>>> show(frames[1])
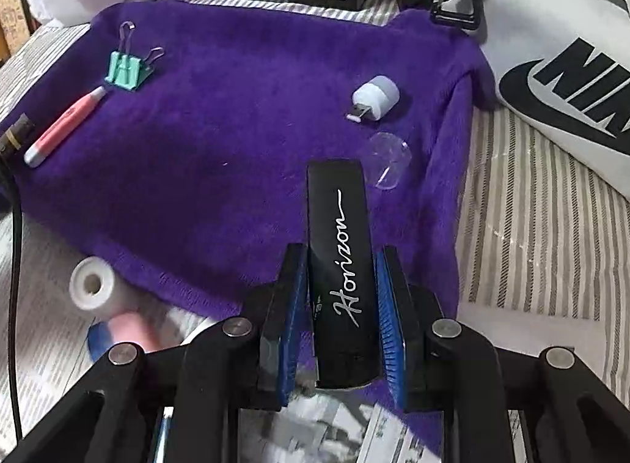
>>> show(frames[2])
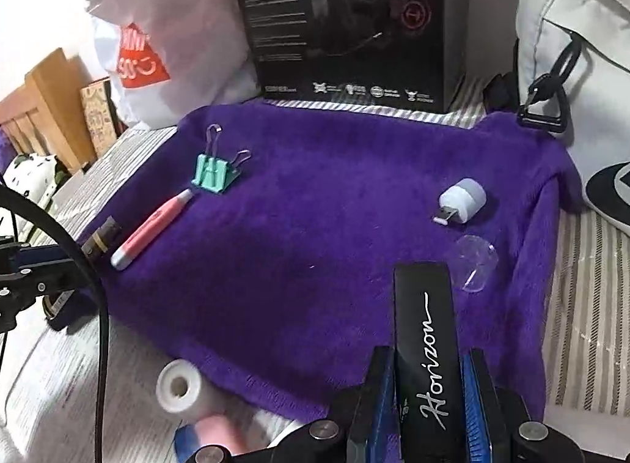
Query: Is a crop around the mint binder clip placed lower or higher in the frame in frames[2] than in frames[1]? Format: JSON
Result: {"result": "lower"}
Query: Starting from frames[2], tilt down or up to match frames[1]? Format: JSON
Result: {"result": "down"}
